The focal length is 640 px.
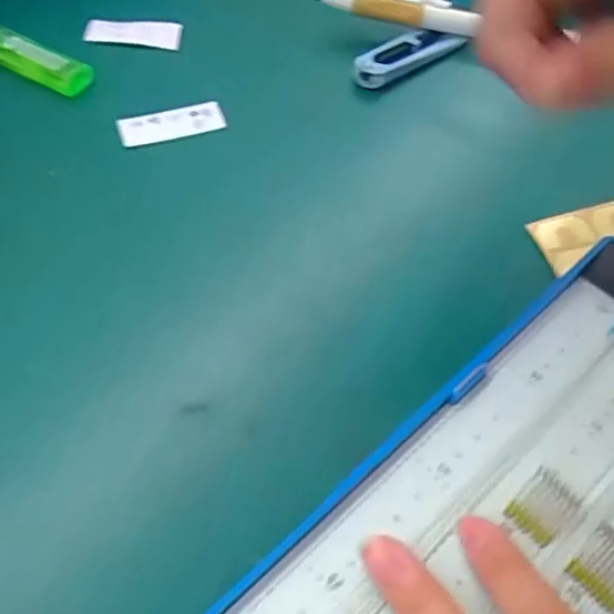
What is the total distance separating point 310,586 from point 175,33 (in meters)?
0.280

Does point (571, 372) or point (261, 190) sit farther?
point (261, 190)

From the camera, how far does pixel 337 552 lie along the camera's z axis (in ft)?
0.641

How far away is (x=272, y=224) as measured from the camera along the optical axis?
55.8 centimetres

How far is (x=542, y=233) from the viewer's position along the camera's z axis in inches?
10.85

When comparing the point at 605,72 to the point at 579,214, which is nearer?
the point at 605,72

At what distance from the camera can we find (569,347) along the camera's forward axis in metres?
0.241

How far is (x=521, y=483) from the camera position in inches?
8.22

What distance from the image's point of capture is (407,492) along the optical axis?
207mm

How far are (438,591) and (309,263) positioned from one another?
1.305ft

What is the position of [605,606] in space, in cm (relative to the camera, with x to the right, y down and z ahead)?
(8.8, 8.9, 18.9)

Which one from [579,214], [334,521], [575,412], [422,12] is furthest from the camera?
[422,12]

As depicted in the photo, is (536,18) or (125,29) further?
(125,29)

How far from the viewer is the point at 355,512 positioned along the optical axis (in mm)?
203

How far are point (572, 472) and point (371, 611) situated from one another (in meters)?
0.081

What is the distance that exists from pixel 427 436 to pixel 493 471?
0.079ft

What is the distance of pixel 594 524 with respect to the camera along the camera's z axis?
20.1 centimetres

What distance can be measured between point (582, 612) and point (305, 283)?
1.318 feet

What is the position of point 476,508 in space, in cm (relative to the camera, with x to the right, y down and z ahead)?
(5.4, 6.4, 20.5)

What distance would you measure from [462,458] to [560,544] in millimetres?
38

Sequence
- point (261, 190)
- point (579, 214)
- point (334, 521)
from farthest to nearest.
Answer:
point (261, 190), point (579, 214), point (334, 521)

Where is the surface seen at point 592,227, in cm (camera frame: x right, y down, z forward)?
(12.4, -3.4, 27.7)

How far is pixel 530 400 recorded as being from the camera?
22.7cm
